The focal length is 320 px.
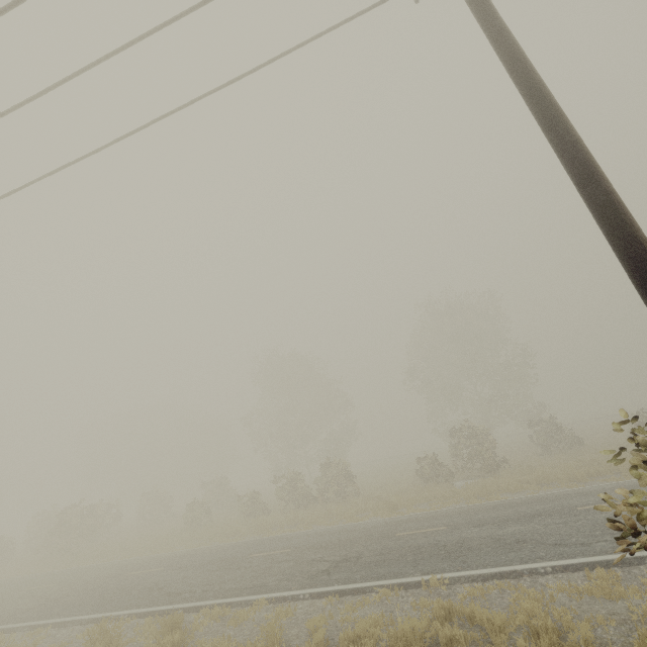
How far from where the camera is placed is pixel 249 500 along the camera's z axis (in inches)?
867

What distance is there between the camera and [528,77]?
12.7ft

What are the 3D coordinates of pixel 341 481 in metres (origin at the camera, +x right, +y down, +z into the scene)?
(1.30, 11.66, 23.84)

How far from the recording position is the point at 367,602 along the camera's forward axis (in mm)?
7547

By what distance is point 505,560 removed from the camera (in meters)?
7.90

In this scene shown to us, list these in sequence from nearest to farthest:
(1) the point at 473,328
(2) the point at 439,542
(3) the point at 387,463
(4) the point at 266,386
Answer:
(2) the point at 439,542
(1) the point at 473,328
(4) the point at 266,386
(3) the point at 387,463

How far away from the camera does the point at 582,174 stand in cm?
340

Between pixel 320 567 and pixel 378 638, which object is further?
pixel 320 567

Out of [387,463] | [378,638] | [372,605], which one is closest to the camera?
[378,638]

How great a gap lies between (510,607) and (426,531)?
5.27 metres

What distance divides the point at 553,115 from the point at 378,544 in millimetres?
12165

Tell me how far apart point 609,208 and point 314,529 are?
17.0 m

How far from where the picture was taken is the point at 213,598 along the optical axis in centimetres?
939

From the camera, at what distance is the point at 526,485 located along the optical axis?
1575 centimetres

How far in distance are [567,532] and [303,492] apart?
16.8 m

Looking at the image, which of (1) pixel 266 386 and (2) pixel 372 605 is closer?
(2) pixel 372 605

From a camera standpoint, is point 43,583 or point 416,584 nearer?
point 416,584

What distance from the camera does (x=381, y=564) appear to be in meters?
9.20

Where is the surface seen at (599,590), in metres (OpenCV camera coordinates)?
(5.21, 5.04, 6.09)
